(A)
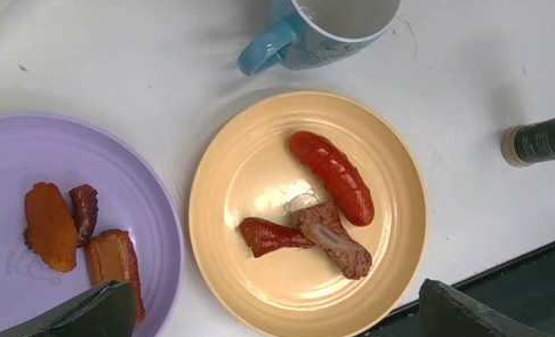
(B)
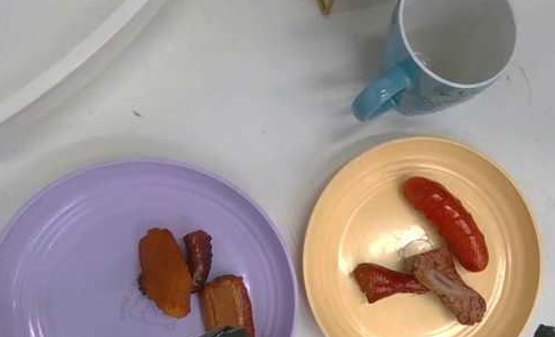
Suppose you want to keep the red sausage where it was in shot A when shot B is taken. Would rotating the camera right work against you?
no
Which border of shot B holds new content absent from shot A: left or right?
left
